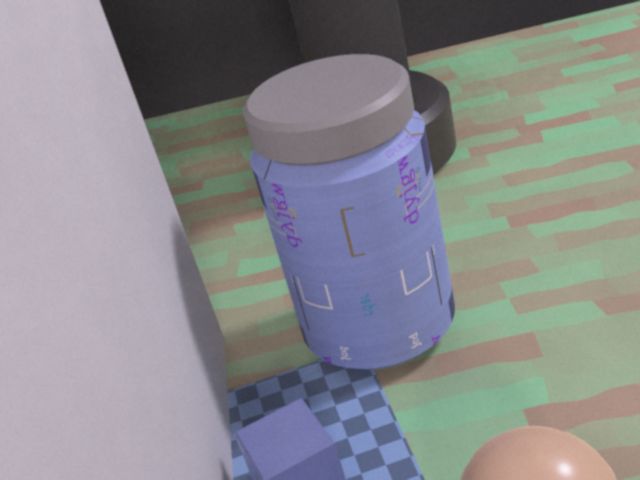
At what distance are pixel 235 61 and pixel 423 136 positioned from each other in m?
0.361

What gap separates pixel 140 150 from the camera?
0.267 m

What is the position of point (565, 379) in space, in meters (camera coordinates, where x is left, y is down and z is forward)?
(-0.084, 0.048, 0.282)

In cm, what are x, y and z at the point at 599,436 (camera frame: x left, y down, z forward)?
(-8.8, 6.2, 25.9)

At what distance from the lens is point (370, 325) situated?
0.286 m

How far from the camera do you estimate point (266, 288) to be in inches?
14.47

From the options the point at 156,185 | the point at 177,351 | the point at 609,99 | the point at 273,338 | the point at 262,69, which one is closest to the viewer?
the point at 177,351

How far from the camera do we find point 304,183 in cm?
25.9

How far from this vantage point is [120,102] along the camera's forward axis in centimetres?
25.5

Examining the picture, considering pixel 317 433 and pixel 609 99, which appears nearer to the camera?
pixel 317 433

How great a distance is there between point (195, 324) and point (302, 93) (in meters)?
0.086

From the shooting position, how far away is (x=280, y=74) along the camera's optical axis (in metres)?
0.289

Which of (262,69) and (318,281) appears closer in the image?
(318,281)

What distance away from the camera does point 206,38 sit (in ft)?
1.951

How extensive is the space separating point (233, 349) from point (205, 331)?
3.9 cm

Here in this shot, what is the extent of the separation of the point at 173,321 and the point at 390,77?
0.103m

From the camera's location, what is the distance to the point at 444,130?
1.348ft
